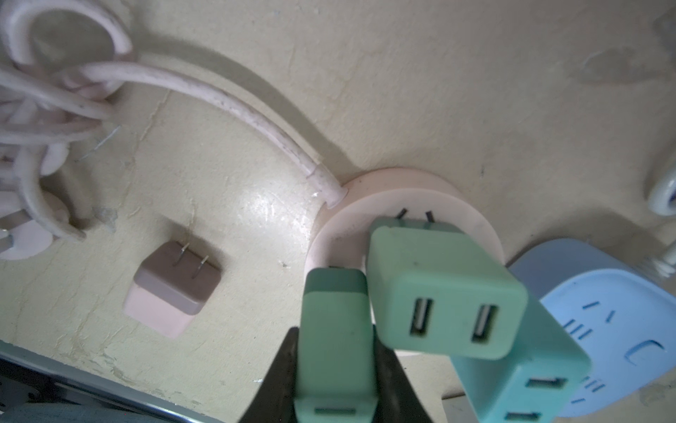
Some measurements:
**Question:** Is the plug seen at 449,301 right of the gripper or left of it?
**Answer:** Right.

**Question:** Range to the plug seen at 449,301?
**Answer:** About 6.6 centimeters.

